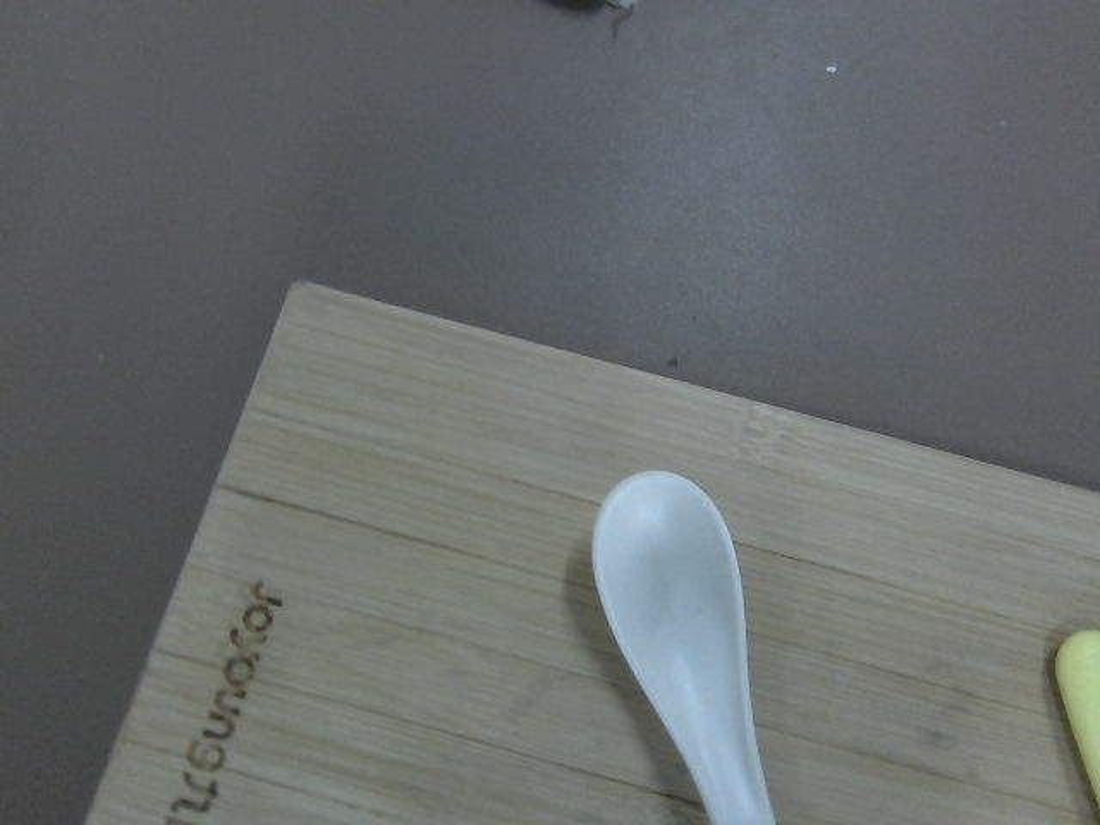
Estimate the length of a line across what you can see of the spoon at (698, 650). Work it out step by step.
Physical size ≈ 3.1 cm
Edge pixels: (630, 664), (744, 641)
Apparent size = √((744 - 630)² + (664 - 641)²) = 116 px
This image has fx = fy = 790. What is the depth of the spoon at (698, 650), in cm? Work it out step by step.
Distance from the camera = focal length × physical size / apparent size = 790 × 3.1 / 116 = 21.1 cm
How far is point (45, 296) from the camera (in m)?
0.237
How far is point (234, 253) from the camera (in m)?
0.244
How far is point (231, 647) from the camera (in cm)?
20.9
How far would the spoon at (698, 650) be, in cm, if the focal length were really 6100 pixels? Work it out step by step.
Distance from the camera = focal length × physical size / apparent size = 6100 × 3.1 / 116 = 163.0 cm
